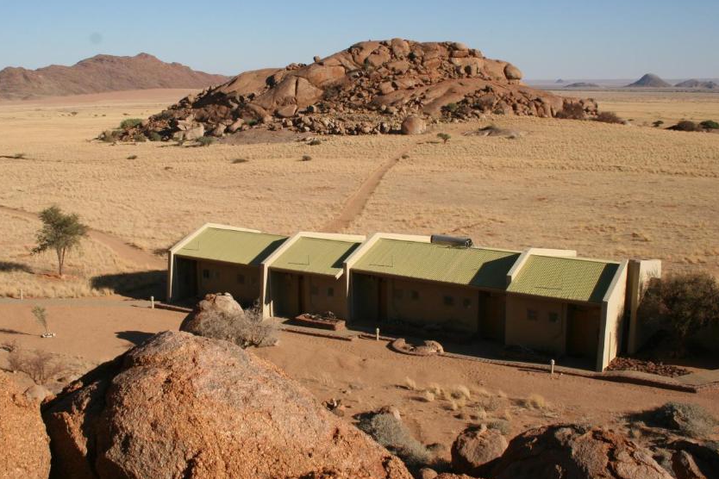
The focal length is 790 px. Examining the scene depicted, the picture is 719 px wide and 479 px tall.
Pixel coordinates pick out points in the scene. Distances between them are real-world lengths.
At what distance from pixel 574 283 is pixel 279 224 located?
23072mm

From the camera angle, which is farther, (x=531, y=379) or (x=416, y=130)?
(x=416, y=130)

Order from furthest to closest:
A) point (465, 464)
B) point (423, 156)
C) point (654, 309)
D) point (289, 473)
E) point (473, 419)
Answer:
point (423, 156)
point (654, 309)
point (473, 419)
point (465, 464)
point (289, 473)

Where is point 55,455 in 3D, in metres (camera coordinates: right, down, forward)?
(-3.07, 2.18, 7.94)

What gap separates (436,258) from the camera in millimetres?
26300

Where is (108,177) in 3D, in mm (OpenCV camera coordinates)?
(-20150, -5009, 62513)

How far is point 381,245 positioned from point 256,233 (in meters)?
5.35

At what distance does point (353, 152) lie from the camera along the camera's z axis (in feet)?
231

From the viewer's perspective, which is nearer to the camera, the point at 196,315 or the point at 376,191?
the point at 196,315

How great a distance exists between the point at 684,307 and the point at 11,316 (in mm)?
21517

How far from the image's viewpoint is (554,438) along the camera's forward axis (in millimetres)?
10348

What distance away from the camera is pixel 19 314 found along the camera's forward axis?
1061 inches

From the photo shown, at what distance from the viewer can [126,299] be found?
29.7m

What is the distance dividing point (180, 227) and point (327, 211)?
9.10 meters

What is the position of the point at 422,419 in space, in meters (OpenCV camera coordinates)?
(1.45, 4.13, 18.24)

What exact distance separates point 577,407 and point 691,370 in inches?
184

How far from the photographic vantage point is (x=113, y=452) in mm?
7444

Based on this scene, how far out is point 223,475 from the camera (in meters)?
7.23

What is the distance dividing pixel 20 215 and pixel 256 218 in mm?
14277

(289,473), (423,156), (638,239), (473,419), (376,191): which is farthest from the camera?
(423,156)

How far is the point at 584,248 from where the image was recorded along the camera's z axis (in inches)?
1443

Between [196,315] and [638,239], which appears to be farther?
[638,239]

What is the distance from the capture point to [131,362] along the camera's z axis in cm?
823
